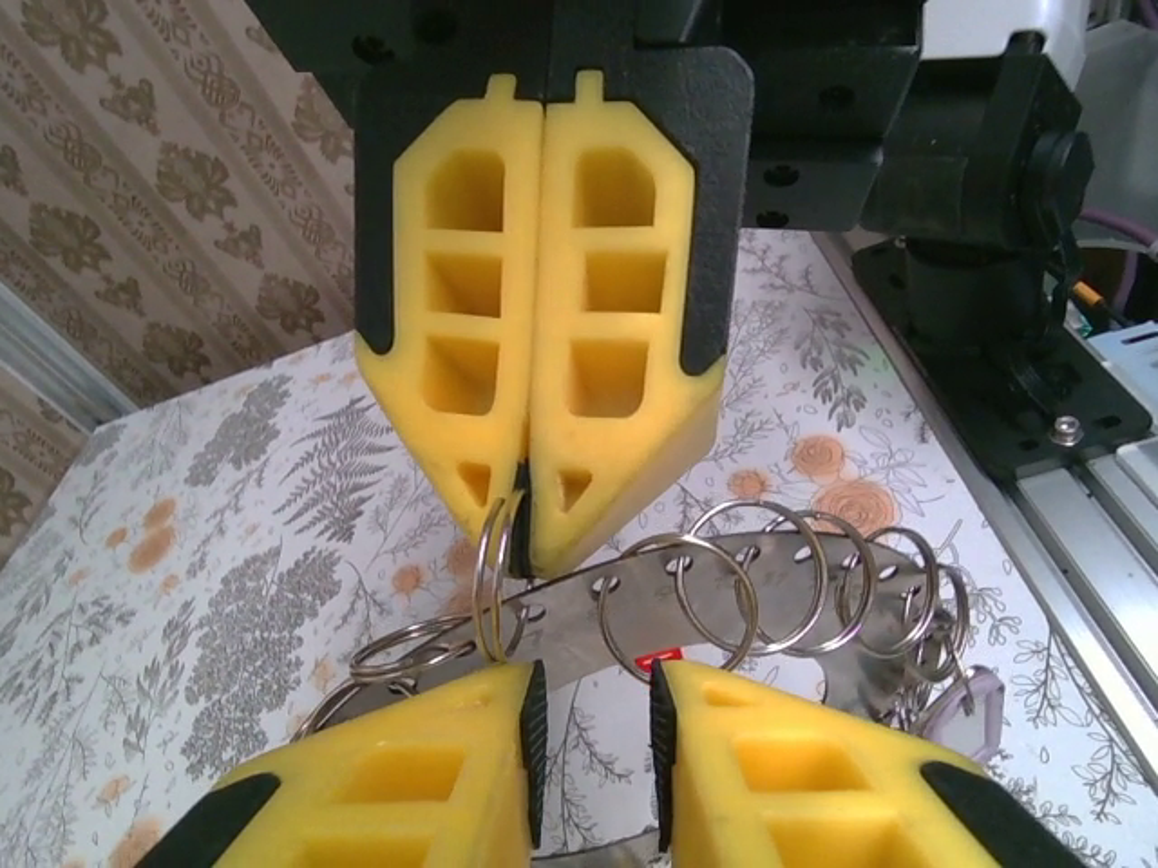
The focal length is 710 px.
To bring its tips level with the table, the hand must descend 8.2 inches.
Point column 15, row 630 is 0.0 inches above the table.
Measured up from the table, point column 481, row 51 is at 10.6 inches.
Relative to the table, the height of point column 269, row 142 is 6.4 inches.
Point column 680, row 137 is 10.1 inches above the table.
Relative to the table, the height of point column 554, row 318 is 9.6 inches.
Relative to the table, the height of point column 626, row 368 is 9.2 inches.
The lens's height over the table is 11.5 inches.
